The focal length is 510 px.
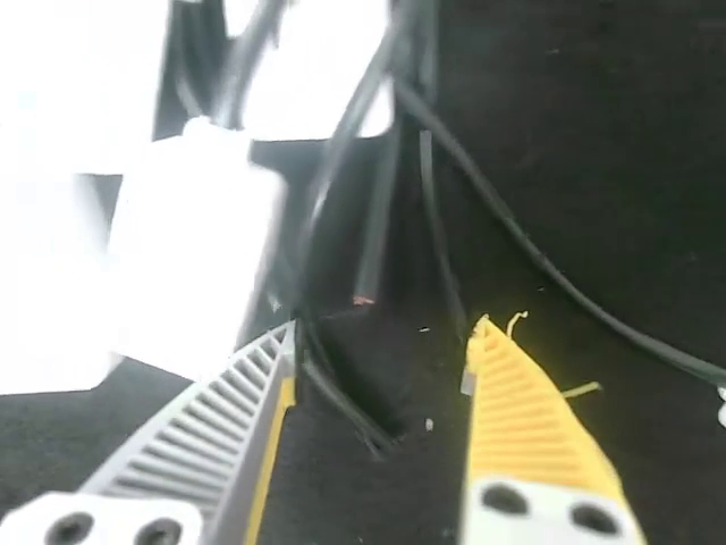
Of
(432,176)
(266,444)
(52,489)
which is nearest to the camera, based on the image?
(266,444)

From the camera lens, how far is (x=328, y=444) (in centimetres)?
15.0

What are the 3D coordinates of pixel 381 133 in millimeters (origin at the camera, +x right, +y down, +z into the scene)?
(8, -32, 124)

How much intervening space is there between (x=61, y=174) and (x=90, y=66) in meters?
0.02

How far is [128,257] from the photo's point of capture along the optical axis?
0.356ft

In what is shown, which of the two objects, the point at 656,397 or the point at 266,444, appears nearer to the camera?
the point at 266,444

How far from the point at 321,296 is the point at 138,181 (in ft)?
0.18

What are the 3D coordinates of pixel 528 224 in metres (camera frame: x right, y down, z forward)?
(0.046, -0.011, 0.134)

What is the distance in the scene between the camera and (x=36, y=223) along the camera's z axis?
0.360 ft

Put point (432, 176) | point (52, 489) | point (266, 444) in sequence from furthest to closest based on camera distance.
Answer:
1. point (52, 489)
2. point (432, 176)
3. point (266, 444)

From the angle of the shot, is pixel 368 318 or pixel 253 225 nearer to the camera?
pixel 253 225

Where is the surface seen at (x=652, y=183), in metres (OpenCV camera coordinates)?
(0.077, -0.021, 0.133)

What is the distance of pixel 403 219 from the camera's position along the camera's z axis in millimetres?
131

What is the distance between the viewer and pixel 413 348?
0.14 m

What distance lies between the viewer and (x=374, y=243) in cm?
13.0

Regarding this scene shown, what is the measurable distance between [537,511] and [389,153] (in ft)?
0.27

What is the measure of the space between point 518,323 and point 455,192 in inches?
1.60

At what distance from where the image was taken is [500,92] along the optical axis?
125mm

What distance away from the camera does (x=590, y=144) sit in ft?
0.42

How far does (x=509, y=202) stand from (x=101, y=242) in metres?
0.10

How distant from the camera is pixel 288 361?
113 mm

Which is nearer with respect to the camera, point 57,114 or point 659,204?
point 57,114

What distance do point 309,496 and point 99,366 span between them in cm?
7.3
